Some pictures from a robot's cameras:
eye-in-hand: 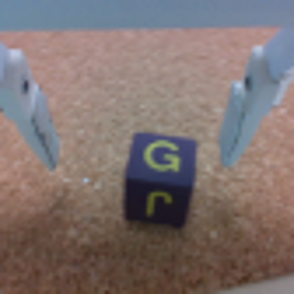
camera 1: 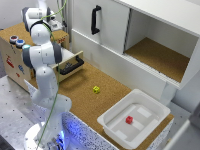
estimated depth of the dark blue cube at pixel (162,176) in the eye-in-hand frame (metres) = 0.18
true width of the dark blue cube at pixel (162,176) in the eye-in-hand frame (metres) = 0.03
